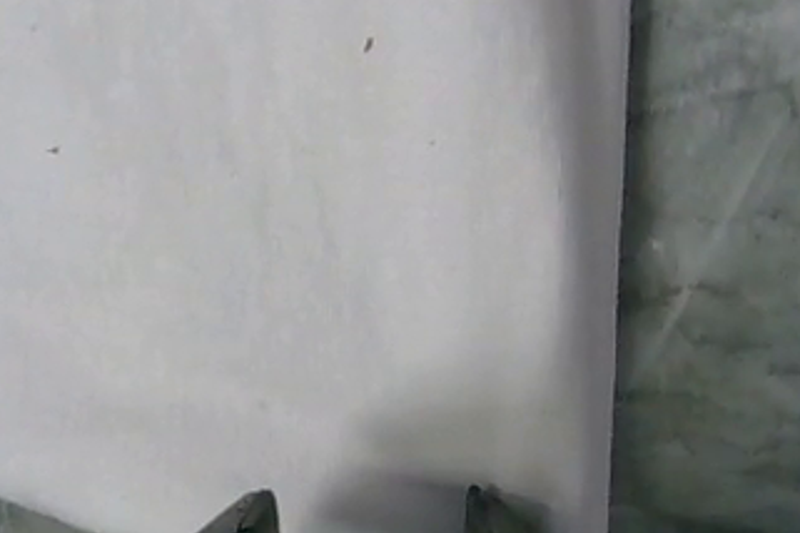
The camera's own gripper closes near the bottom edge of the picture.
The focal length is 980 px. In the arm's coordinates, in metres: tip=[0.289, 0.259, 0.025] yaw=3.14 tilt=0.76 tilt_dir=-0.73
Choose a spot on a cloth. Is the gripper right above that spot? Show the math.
Cloth: pixel (188, 130)
Spot straight below the gripper: (400, 498)
Offset right in the picture ≈ -0.043 m
Offset up in the picture ≈ 0.054 m
Picture right, in the arm's axes = (cos(yaw), sin(yaw)) = (cos(3.14), sin(3.14)) = (-1.000, 0.002)
Picture up, in the arm's axes = (-sin(yaw), cos(yaw)) = (-0.002, -1.000)
Move = offset right · picture right + offset up · picture up = -0.043 · (-1.000, 0.002) + 0.054 · (-0.002, -1.000) = (0.043, -0.054) m
New position = tip + move = (0.289, 0.259) + (0.043, -0.054) = (0.332, 0.205) m
Distance to move = √(0.043² + (-0.054)²) = 0.069 m
Lined up (within 0.02 m)? 0.069 ≥ 0.02, so no
